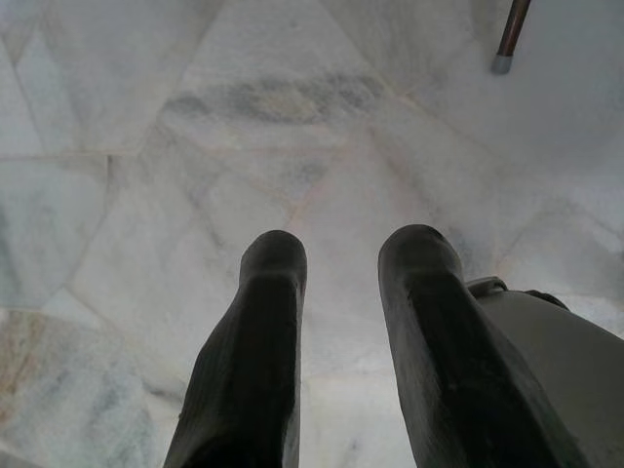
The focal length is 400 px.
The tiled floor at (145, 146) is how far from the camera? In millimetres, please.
It's roughly 702 mm from the lens.
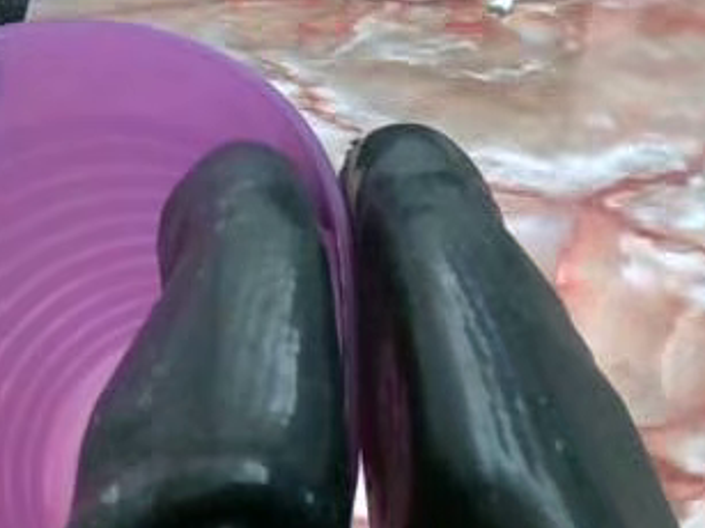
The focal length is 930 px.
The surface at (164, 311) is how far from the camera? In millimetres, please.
It's roughly 68 mm from the lens.
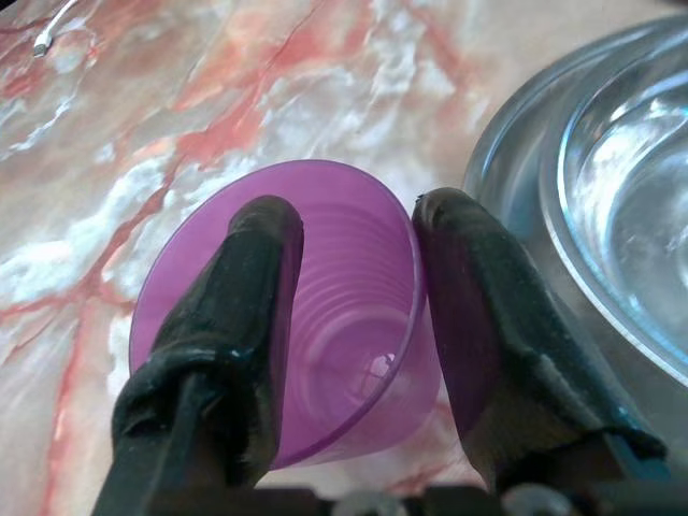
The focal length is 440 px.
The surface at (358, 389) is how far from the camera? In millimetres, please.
It's roughly 163 mm from the lens.
